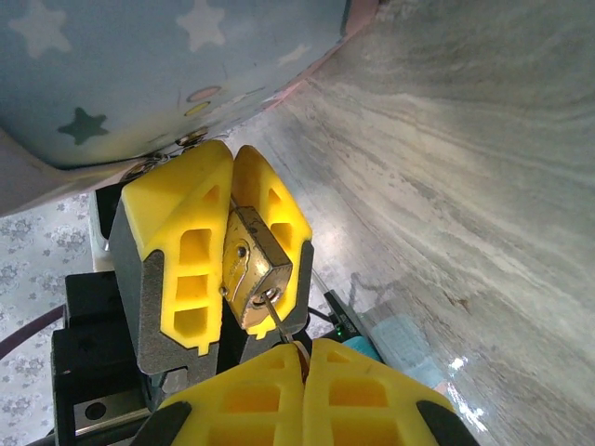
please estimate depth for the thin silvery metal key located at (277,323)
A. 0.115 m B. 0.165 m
A

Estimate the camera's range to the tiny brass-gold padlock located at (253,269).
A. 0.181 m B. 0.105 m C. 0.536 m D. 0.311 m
B

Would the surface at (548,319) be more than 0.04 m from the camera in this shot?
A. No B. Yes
B

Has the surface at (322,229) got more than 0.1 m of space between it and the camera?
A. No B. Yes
B

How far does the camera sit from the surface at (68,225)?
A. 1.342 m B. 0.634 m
B

